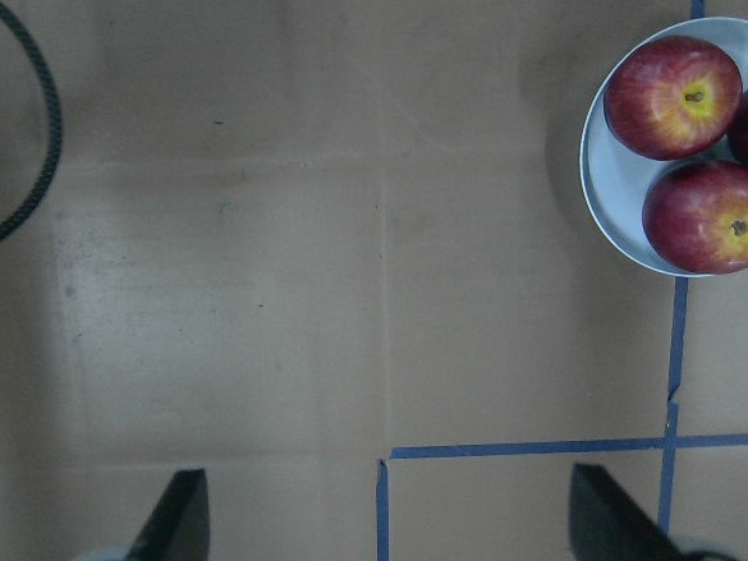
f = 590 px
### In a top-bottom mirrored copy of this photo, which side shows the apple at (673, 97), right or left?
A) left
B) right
B

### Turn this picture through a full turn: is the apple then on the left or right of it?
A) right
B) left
A

